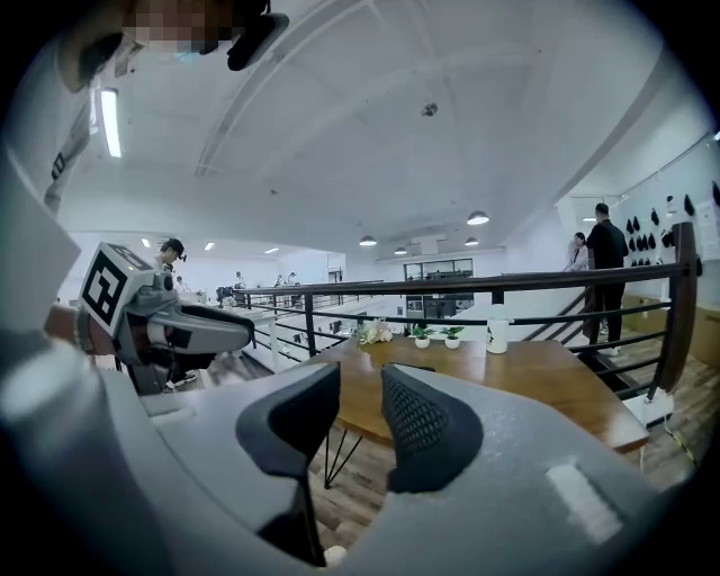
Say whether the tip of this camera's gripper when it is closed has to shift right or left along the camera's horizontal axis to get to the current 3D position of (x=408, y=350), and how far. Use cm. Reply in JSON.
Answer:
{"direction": "right", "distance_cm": 21.4}

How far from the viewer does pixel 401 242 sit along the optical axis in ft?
20.47

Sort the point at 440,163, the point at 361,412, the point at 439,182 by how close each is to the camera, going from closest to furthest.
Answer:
1. the point at 361,412
2. the point at 440,163
3. the point at 439,182

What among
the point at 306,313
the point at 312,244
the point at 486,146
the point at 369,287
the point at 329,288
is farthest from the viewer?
the point at 312,244

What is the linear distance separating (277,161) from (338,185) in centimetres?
141.4

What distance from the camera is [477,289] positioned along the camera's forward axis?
76.2cm

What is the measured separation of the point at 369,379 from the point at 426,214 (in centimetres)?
516.4

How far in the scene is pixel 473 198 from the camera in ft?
11.68

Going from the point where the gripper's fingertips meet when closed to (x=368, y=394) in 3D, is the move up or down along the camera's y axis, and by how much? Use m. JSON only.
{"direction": "down", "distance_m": 0.249}

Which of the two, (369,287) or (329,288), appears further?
(329,288)

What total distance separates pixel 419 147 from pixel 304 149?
6.824 feet

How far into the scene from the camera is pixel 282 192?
339.9 centimetres

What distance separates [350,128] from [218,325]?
3313 millimetres

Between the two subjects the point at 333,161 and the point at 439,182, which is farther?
the point at 439,182

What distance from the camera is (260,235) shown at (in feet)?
12.35

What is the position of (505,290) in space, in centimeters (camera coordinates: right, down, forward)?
(71.6, 3.8, 68.7)

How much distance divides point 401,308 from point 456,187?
5141mm

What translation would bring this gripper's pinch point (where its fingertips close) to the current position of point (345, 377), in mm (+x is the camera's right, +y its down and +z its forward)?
(-39, 253, 403)

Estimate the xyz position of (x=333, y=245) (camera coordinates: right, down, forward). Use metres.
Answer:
(-0.843, -1.186, 5.288)

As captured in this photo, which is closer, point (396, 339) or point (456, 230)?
point (396, 339)

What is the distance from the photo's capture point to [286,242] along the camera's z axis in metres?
4.29

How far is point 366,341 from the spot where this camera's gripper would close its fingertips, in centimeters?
74.1

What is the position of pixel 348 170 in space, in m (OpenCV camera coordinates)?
(-0.249, -2.354, 3.170)

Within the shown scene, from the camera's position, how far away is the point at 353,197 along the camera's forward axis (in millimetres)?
4041

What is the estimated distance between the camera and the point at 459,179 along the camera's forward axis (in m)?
3.10

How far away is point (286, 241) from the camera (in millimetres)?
4272

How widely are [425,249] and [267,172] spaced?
17.431 ft
